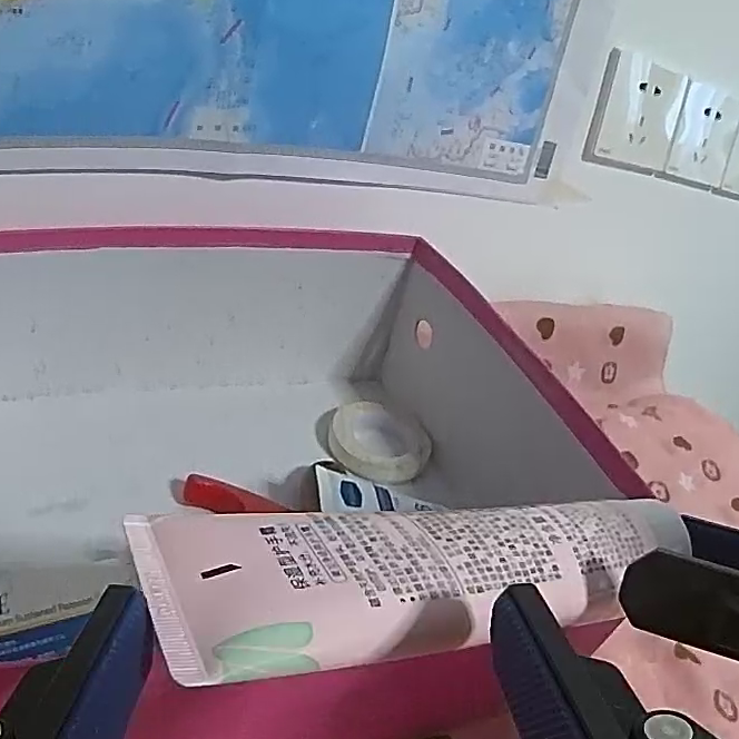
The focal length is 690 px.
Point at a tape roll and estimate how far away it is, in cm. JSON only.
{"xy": [380, 444], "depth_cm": 39.6}
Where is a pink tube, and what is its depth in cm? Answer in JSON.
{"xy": [250, 594], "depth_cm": 12.0}
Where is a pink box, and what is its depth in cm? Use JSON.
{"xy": [33, 384], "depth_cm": 36.8}
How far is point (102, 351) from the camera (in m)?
0.371
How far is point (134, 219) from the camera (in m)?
0.367
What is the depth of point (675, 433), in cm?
50.2
